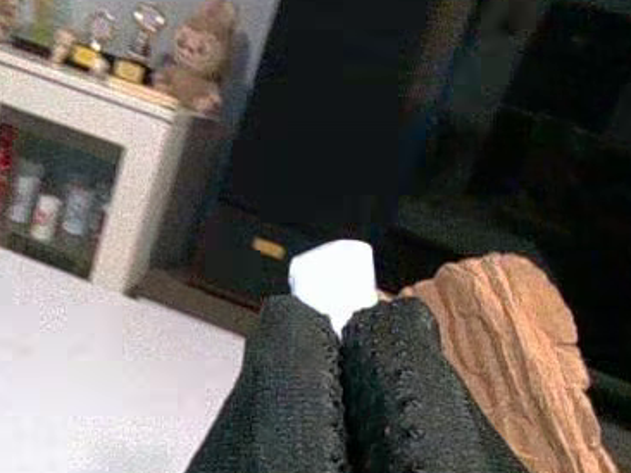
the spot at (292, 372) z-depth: 75 millimeters
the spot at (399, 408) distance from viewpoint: 70 millimeters
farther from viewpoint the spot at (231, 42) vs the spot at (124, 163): the spot at (231, 42)
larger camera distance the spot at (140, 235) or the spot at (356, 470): the spot at (140, 235)
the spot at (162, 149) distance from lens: 1083 millimeters
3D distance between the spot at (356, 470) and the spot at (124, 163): 1071 millimeters
